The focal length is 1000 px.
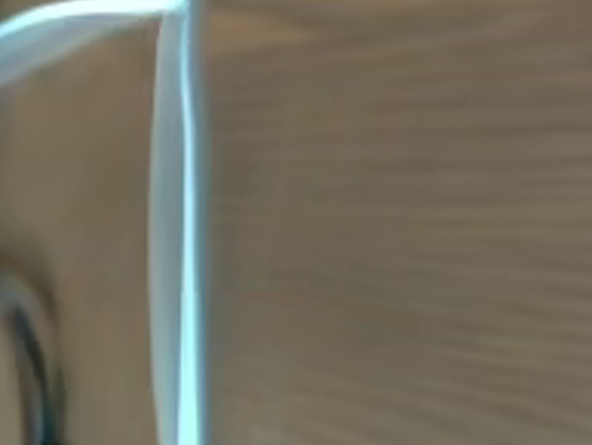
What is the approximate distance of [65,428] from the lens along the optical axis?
0.328 metres

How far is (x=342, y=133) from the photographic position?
22.8cm

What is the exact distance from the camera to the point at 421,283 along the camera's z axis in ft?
0.659

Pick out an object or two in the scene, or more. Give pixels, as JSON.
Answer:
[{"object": "white cable", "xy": [173, 317]}]

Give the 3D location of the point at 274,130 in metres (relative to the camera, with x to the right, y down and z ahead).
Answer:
(-0.006, -0.023, 0.250)

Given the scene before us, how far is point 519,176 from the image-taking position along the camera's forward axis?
0.184 meters

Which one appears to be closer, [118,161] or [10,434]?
[118,161]

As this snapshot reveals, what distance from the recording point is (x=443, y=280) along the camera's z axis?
19.6 centimetres

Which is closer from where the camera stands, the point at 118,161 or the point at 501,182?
the point at 501,182

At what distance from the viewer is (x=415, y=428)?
19.7 centimetres

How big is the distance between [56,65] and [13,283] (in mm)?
86

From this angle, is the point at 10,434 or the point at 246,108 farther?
the point at 10,434

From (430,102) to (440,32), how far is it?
0.58 inches

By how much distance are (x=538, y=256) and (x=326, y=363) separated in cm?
6.1

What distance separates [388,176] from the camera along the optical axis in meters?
0.213

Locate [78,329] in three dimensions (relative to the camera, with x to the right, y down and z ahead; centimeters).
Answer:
(-7.4, 3.6, 32.9)

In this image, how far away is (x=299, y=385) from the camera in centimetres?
22.8

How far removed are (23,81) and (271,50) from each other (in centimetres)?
18.5
